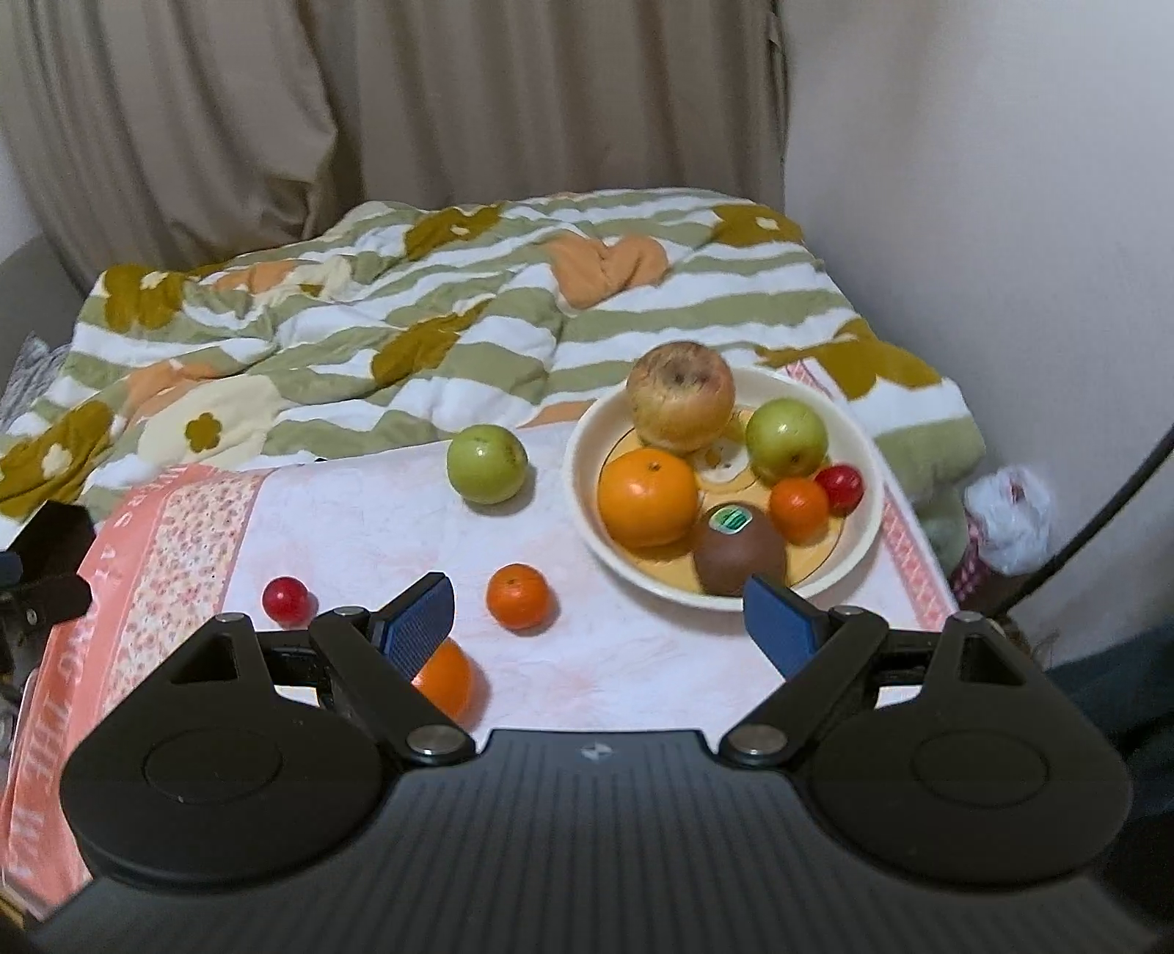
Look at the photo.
Operator: If you pull the white plastic bag seen at 1009,501 toward the centre of the photo, on which side of it are you, right or left?
Robot: left
Operator: If I add a logo on one half, which half keeps it off the red round fruit seen at 841,481, left or right?
Robot: left
Operator: If a robot asked for the leftmost of the red round fruit seen at 841,481 and the large orange seen at 646,494 picked the red round fruit seen at 841,481, did it make a mistake?
Robot: yes
Operator: When the white plastic bag seen at 1009,501 is dragged toward the photo's centre, which side of it trails, right or left?
Robot: right
